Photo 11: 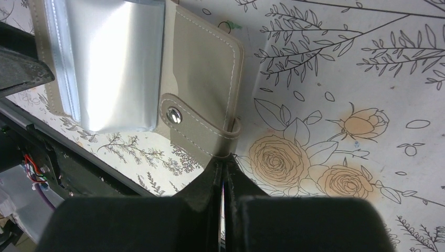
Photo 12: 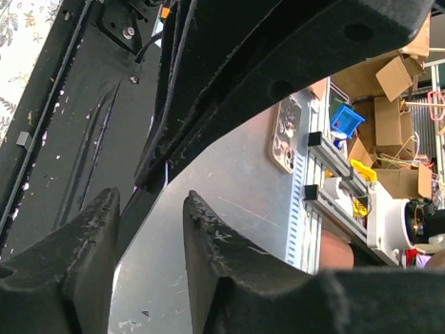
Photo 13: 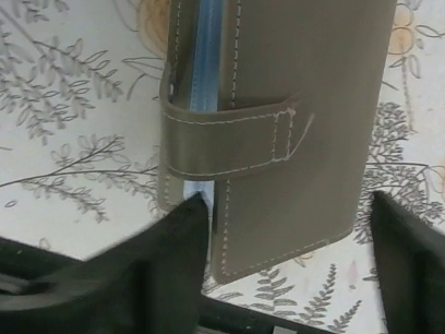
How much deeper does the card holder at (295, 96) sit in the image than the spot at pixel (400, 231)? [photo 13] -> I'd say 1.6 in.
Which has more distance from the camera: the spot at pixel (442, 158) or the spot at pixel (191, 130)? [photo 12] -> The spot at pixel (442, 158) is deeper.
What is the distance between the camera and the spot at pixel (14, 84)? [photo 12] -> Depth: 13.4 in.
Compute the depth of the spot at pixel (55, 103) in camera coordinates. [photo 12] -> About 14.7 in from the camera.
